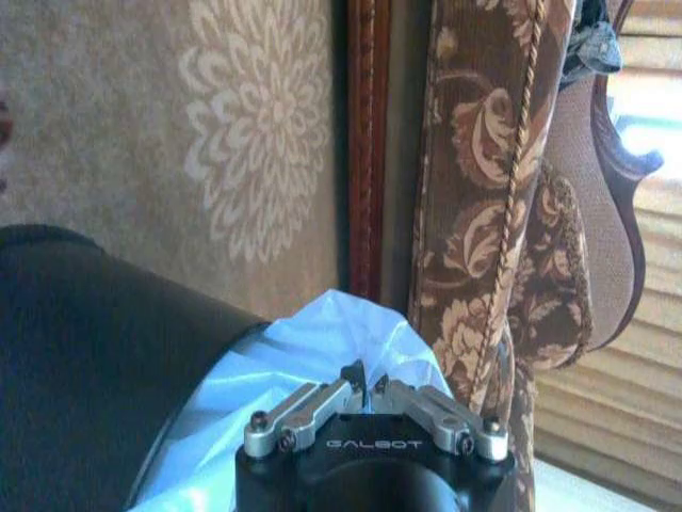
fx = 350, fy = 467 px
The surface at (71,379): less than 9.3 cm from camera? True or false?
false
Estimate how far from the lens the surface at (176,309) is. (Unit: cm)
Its depth is about 25.6 cm.
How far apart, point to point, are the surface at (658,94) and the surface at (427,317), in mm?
Roughly 1769 mm.
